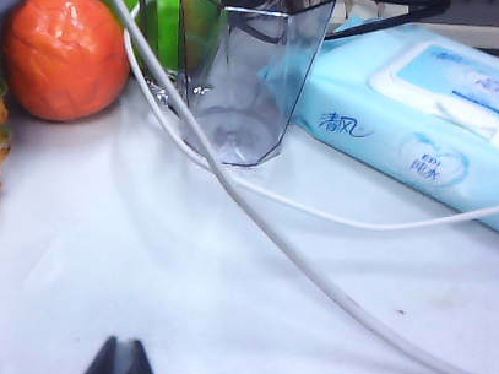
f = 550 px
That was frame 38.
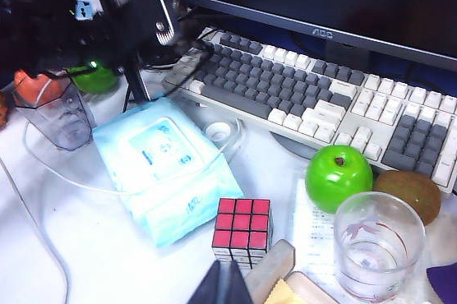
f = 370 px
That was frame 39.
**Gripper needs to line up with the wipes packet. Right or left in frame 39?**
left

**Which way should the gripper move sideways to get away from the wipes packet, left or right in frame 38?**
left

